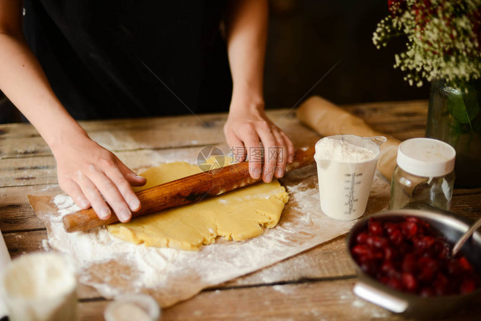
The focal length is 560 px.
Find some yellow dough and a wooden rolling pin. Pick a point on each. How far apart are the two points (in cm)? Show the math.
Yellow dough: pixel (204, 213), depth ≈ 85.3 cm
Wooden rolling pin: pixel (184, 191), depth ≈ 85.3 cm
Gap across the image ≈ 4.6 cm
Depth gap = 85.3 - 85.3 = 0.0 cm
Distance = sqrt(gap across the image^2 + depth gap^2) = sqrt(4.6^2 + 0.0^2) = 4.6 cm
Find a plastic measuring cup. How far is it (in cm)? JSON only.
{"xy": [346, 176], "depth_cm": 79.3}
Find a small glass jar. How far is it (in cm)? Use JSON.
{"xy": [423, 175], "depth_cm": 74.1}
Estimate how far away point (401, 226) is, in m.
0.726
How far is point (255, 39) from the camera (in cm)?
108.0
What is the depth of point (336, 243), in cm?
80.1
